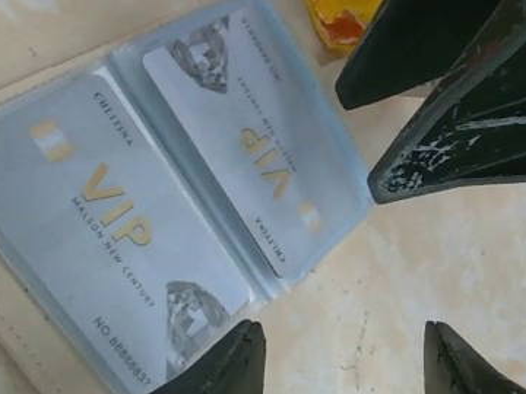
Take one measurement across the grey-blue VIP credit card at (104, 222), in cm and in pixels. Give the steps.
Actual size ≈ 5.7 cm
Opposite edges: (20, 279), (175, 176)
Apparent size = √((175 - 20)² + (279 - 176)²) = 186 px
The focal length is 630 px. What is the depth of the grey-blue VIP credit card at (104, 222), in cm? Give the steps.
Depth = focal length × actual size / apparent size = 630 × 5.7 / 186 = 19.3 cm
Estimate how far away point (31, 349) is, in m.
0.166
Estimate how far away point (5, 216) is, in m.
0.164
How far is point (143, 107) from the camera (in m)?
0.198
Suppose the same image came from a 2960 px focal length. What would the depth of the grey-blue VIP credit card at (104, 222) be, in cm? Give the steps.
Depth = focal length × actual size / apparent size = 2960 × 5.7 / 186 = 90.7 cm
